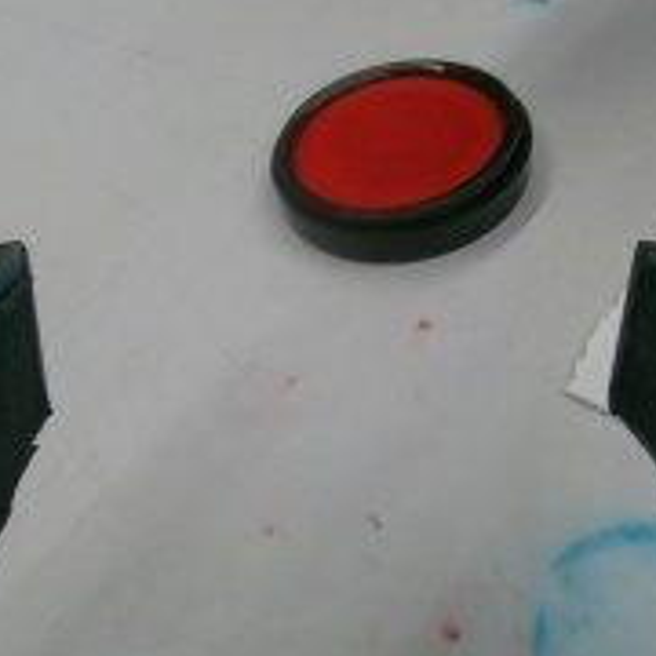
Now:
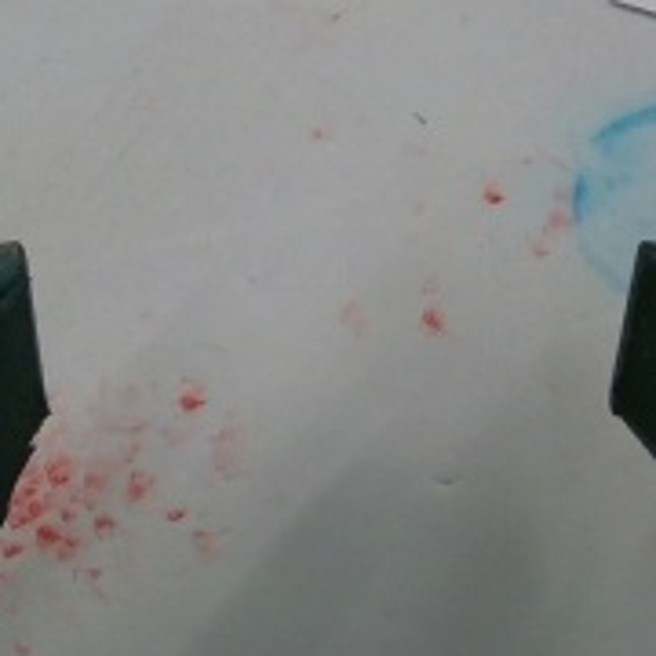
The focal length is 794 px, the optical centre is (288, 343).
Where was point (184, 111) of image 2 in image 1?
[135, 485]
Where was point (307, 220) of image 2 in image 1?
[259, 644]
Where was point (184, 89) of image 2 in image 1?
[136, 457]
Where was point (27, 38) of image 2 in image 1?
out of view
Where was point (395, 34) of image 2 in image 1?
[351, 410]
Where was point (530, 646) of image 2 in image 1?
out of view
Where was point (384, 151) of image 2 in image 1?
[339, 559]
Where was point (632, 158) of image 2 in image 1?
[593, 594]
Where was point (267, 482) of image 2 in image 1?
out of view
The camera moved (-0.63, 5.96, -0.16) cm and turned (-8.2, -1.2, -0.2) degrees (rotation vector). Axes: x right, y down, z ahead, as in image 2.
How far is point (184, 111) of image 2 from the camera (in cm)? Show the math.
In image 1: (135, 485)
Lens distortion: small
Without the rotation = (135, 485) rotated by (8.2, 1.2, 0.2) degrees = (154, 369)
Disparity in y = 369 - 111 = 258 px
Pixels from centre = 369 - 343 = 26 px
Depth = (focal length × move down - pixels from centre × move ahead) / disparity = (794 × 5.96 - 26 × (-0.16)) / 258 = (4732.24 - (-4.16)) / 258 = 4736.4 / 258 = 18.4 cm
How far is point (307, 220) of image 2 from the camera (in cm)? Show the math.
In image 1: (259, 644)
Lens distortion: small
Without the rotation = (259, 644) rotated by (8.2, 1.2, 0.2) degrees = (276, 520)
Disparity in y = 520 - 220 = 300 px
Pixels from centre = 520 - 343 = 177 px
Depth = (focal length × move down - pixels from centre × move ahead) / disparity = (794 × 5.96 - 177 × (-0.16)) / 300 = (4732.24 - (-28.32)) / 300 = 4760.56 / 300 = 15.9 cm
